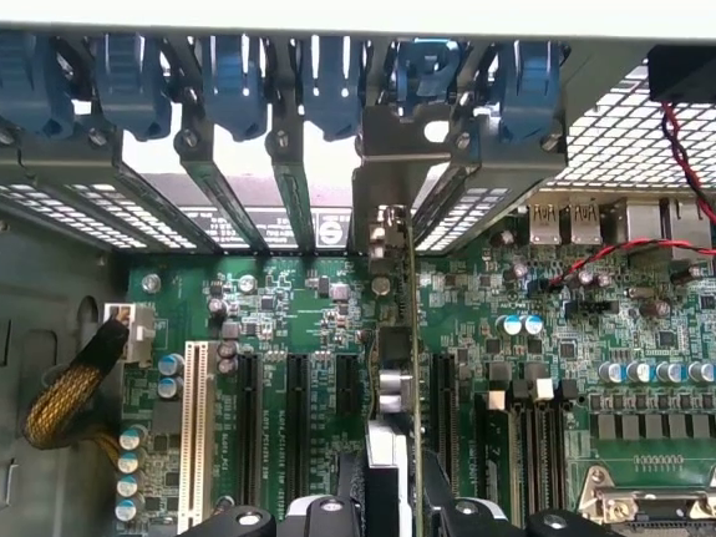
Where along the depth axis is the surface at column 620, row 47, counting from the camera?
About 4.0 inches

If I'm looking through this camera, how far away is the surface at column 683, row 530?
About 8.1 inches

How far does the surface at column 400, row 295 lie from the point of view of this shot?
About 8.5 inches

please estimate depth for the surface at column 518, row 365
About 8.5 inches

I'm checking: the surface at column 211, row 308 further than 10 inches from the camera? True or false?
False

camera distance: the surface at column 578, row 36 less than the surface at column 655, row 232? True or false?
True

